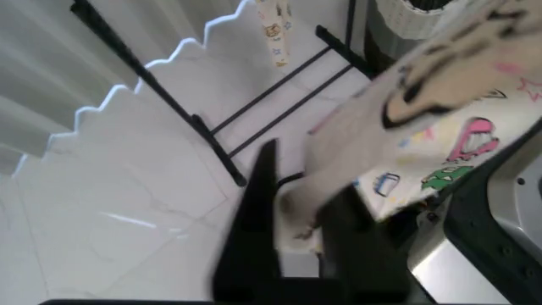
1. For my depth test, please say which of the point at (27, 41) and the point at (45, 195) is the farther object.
point at (45, 195)
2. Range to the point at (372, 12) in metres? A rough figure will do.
1.0
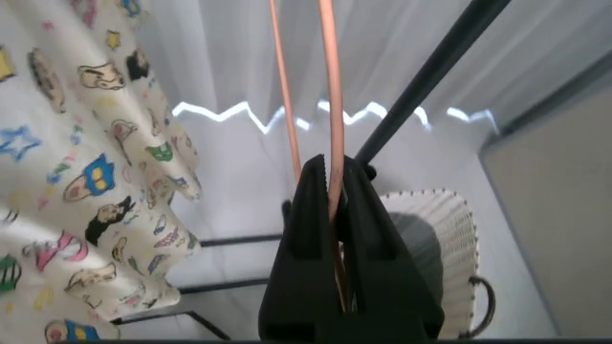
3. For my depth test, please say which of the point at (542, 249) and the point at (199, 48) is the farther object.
point at (542, 249)
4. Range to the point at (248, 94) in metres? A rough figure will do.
1.2
